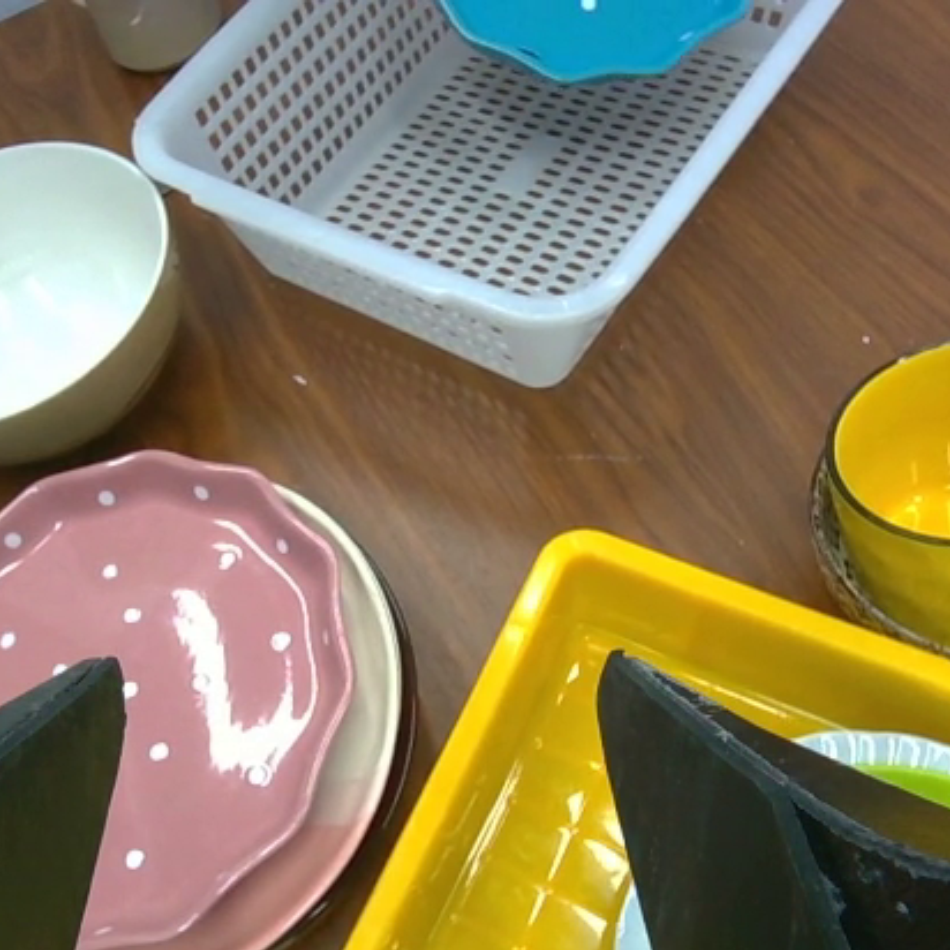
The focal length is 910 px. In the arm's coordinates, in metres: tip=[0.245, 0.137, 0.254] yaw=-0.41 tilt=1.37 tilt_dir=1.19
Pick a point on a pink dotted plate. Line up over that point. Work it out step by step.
Pink dotted plate: pixel (160, 563)
Where the gripper would land: (469, 890)
Gap right in the image: about -0.112 m
Gap up in the image: about 0.118 m
Image right, in the arm's axes = (cos(yaw), sin(yaw)) = (cos(-0.41), sin(-0.41)) = (0.917, -0.399)
Image up, in the arm's axes = (-sin(yaw), cos(yaw)) = (0.399, 0.917)
Move = gap right * image right + gap up * image up = -0.112 * (0.917, -0.399) + 0.118 * (0.399, 0.917) = (-0.056, 0.153) m
Goal = tip + move = (0.245, 0.137) + (-0.056, 0.153) = (0.189, 0.290) m
Distance to move = sqrt((-0.056)^2 + 0.153^2) = 0.163 m
Lined up before the move (within 0.02 m)? 0.163 >= 0.02, so no
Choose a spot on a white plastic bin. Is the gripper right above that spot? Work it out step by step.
White plastic bin: pixel (483, 206)
Where the gripper would land: (469, 890)
Gap right in the image: about 0.029 m
Gap up in the image: about 0.367 m
Image right, in the arm's axes = (cos(yaw), sin(yaw)) = (cos(-0.41), sin(-0.41)) = (0.917, -0.399)
Image up, in the arm's axes = (-sin(yaw), cos(yaw)) = (0.399, 0.917)
Move = gap right * image right + gap up * image up = 0.029 * (0.917, -0.399) + 0.367 * (0.399, 0.917) = (0.173, 0.325) m
Goal = tip + move = (0.245, 0.137) + (0.173, 0.325) = (0.418, 0.462) m
Distance to move = sqrt(0.173^2 + 0.325^2) = 0.368 m
Lined up (within 0.02 m)? 0.368 >= 0.02, so no
